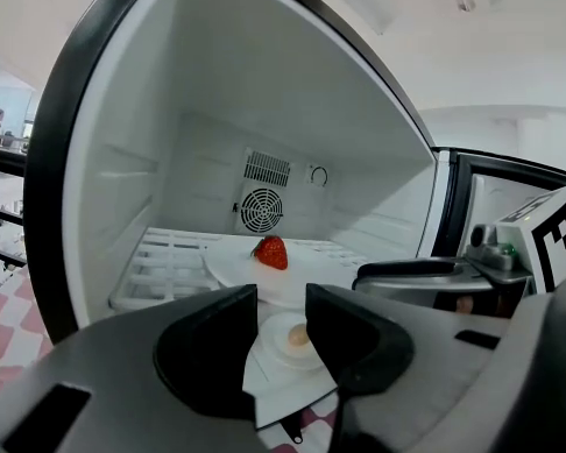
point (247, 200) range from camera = 28.4 centimeters
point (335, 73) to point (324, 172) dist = 26.4 centimeters
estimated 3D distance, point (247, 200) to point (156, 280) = 19.3 centimeters
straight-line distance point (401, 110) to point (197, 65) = 20.1 centimeters
